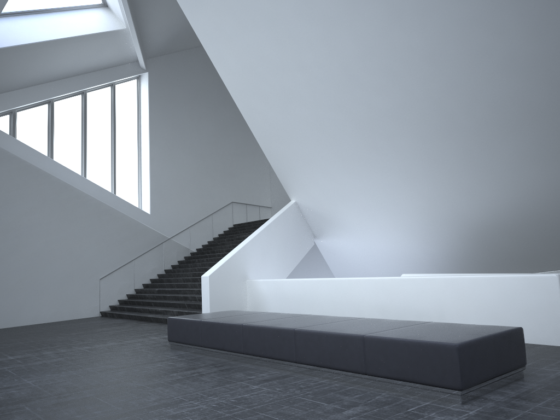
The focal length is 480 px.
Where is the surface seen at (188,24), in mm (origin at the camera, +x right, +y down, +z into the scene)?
(-3740, -7626, 19921)

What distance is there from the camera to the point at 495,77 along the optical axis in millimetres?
8278

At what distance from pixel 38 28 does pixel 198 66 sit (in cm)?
902

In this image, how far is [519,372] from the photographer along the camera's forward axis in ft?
18.0

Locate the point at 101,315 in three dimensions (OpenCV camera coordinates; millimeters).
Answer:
(-6188, 3667, 16807)

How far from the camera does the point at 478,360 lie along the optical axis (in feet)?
15.9

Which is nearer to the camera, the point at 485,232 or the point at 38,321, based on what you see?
the point at 485,232

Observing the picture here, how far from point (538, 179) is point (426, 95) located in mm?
2739

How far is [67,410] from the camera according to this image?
504 centimetres

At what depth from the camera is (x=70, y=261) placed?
16031mm

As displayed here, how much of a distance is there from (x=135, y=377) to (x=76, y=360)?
216 centimetres

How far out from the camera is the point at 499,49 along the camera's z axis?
25.7 ft

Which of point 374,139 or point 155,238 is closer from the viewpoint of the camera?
point 374,139

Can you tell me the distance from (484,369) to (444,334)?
541mm

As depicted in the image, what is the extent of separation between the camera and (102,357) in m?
8.18

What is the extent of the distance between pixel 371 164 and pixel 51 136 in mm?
10949

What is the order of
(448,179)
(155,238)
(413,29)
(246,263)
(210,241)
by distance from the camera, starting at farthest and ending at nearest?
(210,241) → (155,238) → (246,263) → (448,179) → (413,29)

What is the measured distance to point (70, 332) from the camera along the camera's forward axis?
12130 millimetres

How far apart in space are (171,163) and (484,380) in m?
17.2

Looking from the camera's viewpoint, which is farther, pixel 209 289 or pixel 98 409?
pixel 209 289

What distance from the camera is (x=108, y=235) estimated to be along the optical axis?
17391mm

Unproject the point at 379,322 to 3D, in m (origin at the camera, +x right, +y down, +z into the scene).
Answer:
(1.36, 1.54, 6.66)

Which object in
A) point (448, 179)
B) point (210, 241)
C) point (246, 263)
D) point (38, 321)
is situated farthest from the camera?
point (210, 241)
